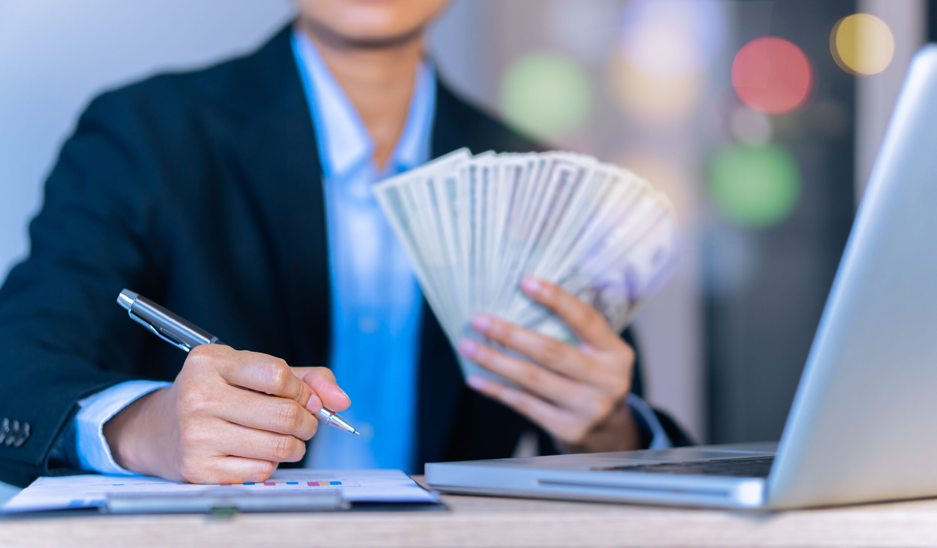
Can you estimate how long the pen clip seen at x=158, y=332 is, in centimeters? 4.0 centimeters
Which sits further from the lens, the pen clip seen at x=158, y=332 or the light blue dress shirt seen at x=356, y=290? the light blue dress shirt
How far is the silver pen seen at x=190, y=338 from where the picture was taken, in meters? 0.584 meters
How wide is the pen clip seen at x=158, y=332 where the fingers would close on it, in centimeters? 0.4 centimeters
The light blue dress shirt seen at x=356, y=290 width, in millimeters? 527 millimeters
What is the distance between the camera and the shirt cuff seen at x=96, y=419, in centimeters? 58.3 centimeters
